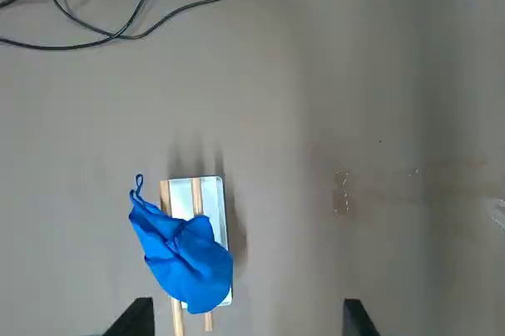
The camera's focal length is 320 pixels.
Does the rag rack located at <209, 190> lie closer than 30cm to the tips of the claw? no
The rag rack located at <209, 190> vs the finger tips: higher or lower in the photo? higher
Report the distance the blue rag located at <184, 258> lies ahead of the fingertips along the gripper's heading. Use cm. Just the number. 27.4
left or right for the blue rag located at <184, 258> left
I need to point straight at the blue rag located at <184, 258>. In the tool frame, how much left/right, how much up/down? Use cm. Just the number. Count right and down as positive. [-11.0, 6.5]
